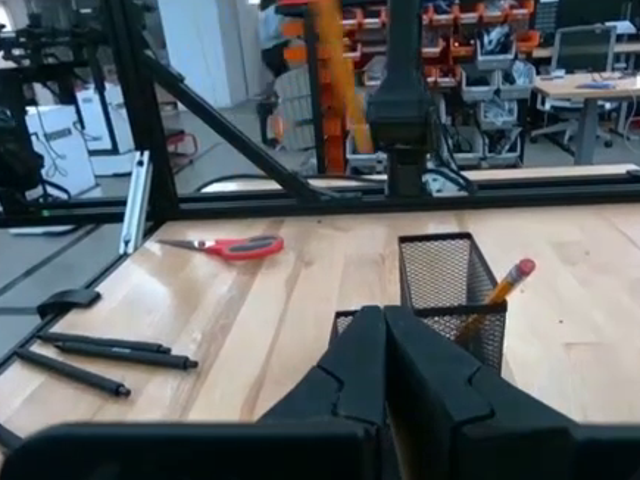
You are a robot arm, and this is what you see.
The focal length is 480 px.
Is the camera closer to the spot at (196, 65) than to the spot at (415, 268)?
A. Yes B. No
B.
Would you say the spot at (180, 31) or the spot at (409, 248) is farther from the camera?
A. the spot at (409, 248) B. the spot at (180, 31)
B.
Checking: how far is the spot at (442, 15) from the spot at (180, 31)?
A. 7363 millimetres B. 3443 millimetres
B.
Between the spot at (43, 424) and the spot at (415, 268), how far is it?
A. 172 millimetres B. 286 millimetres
B.
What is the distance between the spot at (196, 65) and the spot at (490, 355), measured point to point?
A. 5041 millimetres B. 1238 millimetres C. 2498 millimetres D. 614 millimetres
A.
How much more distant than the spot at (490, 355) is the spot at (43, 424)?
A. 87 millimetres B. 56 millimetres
A.
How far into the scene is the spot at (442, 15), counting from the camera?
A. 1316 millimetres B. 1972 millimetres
B.
